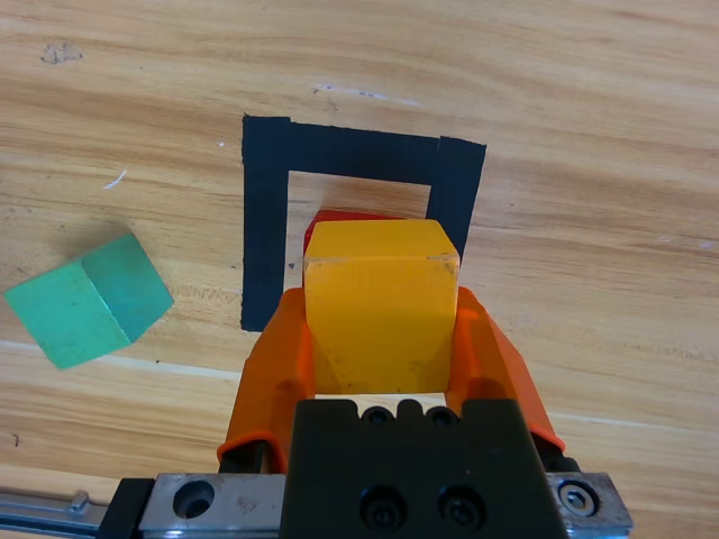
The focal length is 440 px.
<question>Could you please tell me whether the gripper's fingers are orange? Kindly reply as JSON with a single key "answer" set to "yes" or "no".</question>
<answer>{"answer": "yes"}</answer>
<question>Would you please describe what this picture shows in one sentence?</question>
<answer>A gripper with orange fingers holds a yellow block above a wooden surface, with a red object partly hidden behind the block inside a black square outline and a green block off to the left.</answer>
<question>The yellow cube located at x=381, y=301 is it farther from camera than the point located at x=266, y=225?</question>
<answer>no</answer>
